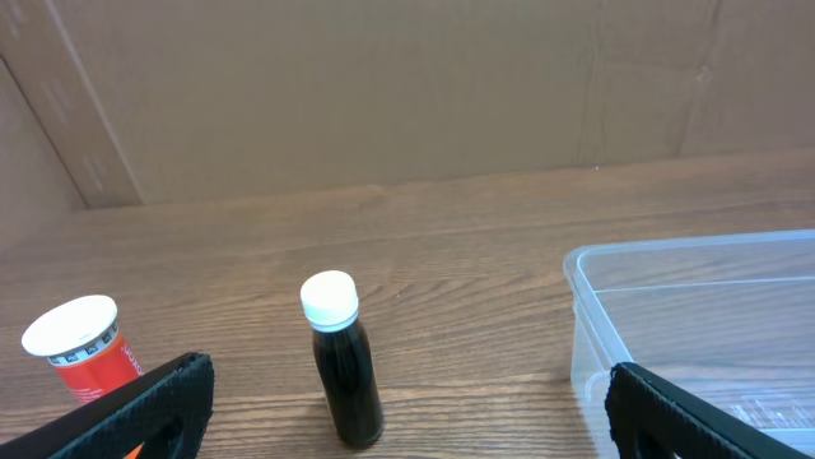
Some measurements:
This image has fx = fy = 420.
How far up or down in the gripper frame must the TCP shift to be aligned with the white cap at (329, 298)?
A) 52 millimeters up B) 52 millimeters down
B) 52 millimeters down
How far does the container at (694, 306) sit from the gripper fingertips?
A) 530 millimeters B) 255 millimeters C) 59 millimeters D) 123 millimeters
B) 255 millimeters
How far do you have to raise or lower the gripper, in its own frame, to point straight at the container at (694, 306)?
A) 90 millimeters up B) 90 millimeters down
B) 90 millimeters down
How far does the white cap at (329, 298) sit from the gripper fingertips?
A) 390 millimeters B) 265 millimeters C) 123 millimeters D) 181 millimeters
C) 123 millimeters
